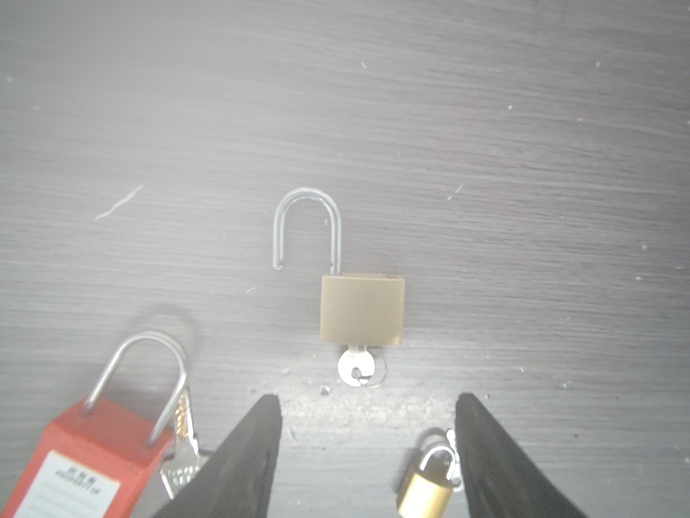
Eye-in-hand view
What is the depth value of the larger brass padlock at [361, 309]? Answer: 12 cm
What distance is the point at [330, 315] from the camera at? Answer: 12 cm
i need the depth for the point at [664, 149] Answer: 12 cm
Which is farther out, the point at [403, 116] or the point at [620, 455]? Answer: The point at [620, 455]
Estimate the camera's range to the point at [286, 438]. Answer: 14 cm
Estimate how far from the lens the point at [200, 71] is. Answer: 12 cm
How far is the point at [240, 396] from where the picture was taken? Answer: 14 cm
